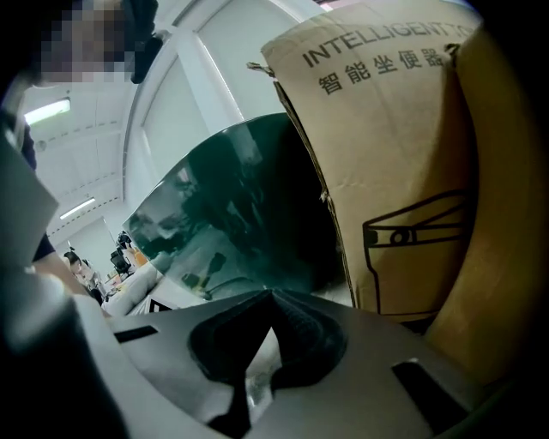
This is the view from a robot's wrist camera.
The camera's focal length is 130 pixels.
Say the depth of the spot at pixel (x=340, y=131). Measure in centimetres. 9.6 centimetres
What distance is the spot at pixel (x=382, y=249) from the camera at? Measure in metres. 0.124 metres
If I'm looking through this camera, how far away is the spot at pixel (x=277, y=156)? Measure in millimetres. 218 millimetres
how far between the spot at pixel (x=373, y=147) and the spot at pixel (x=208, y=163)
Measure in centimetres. 23.7 centimetres
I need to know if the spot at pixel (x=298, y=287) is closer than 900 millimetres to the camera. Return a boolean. true
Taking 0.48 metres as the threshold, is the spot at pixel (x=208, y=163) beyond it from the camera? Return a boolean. false
